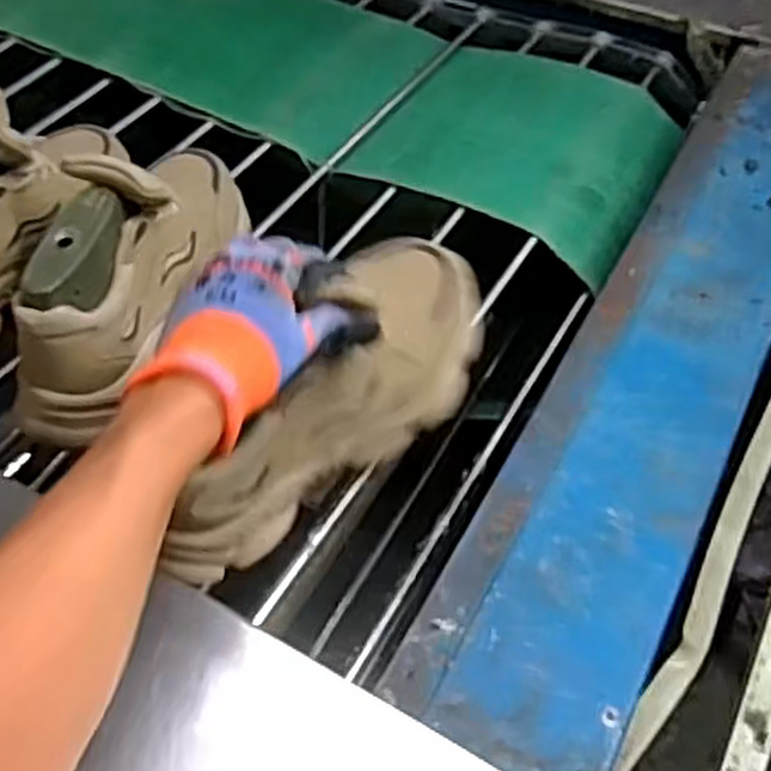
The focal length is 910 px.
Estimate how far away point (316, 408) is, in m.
0.551
